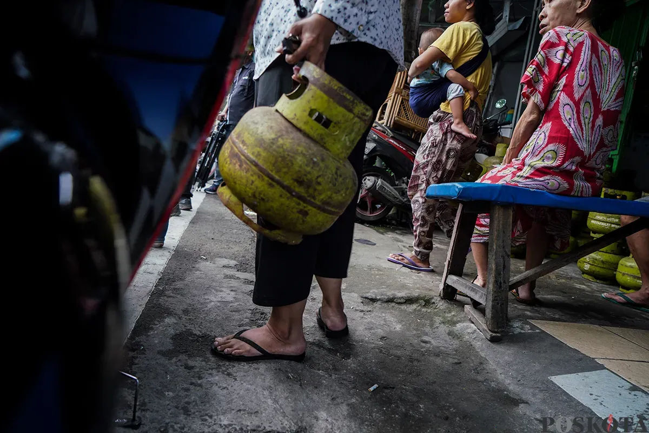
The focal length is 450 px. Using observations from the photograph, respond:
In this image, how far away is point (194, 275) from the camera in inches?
88.3

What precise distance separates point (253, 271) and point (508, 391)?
144 cm

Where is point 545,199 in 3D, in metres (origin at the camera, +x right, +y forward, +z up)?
(0.99, 2.01, 0.08)

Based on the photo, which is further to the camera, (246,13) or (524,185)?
(524,185)

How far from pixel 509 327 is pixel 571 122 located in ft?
3.45

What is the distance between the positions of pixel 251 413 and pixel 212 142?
428 centimetres

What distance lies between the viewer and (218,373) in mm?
1351

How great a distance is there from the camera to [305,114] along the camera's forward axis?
1.03m

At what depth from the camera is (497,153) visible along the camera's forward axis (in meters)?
4.79

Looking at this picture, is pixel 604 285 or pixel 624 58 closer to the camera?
pixel 604 285

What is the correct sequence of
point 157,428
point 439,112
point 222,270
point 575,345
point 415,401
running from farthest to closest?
1. point 439,112
2. point 222,270
3. point 575,345
4. point 415,401
5. point 157,428

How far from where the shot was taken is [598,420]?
1.34 metres

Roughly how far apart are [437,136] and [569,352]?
178cm

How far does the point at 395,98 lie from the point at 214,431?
475cm

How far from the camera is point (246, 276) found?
240 cm

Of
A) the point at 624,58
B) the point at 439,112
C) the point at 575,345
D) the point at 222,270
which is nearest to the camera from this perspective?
the point at 575,345

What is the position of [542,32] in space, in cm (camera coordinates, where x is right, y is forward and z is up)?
(126, 259, 106)

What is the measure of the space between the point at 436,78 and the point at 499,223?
1.67 m

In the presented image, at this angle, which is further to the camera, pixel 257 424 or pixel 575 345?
pixel 575 345

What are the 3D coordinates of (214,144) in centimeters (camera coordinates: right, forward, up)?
(-123, 505, 81)

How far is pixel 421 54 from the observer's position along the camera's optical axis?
3.19 m

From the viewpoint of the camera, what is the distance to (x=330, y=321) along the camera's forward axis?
5.86 feet

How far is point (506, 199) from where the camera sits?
1984mm
